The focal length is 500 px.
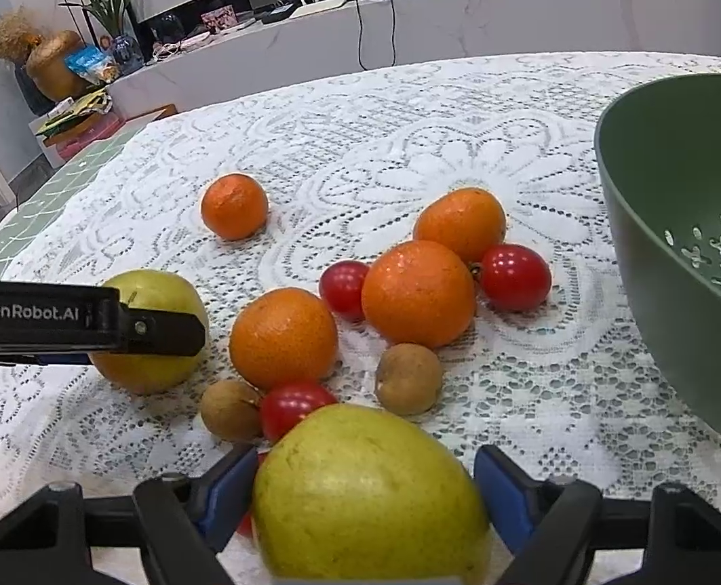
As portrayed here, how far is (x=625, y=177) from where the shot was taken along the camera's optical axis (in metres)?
0.18

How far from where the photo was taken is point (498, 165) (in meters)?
0.32

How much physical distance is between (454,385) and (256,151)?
0.32 m

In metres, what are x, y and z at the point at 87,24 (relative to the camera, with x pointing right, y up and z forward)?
(-1.288, 1.304, 1.919)

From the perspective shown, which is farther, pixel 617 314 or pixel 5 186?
pixel 5 186

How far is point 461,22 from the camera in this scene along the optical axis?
1459 millimetres

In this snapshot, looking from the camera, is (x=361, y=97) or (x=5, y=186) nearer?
(x=361, y=97)

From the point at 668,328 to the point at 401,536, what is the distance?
9.5cm

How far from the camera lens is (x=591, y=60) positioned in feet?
1.41

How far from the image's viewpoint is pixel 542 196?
10.95 inches

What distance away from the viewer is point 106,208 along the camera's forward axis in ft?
1.49

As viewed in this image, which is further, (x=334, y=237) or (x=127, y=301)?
(x=334, y=237)

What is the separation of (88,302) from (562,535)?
0.14 meters

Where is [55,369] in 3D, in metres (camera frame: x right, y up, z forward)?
(-0.199, -0.046, 0.286)

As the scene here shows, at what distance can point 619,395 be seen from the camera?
6.90 inches

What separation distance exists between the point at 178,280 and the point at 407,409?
124 mm

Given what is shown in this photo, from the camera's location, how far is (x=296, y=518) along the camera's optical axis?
103 mm
